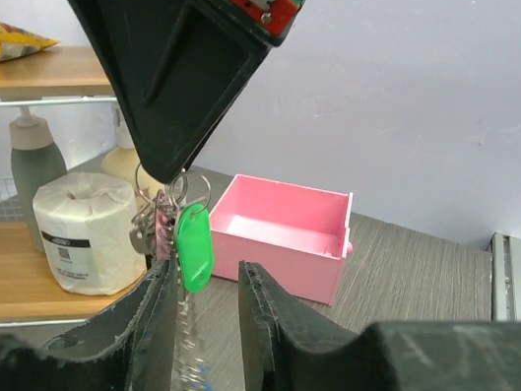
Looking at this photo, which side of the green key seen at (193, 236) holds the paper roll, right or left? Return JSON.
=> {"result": "left"}
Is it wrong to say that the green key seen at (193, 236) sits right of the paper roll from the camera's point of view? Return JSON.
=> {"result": "no"}
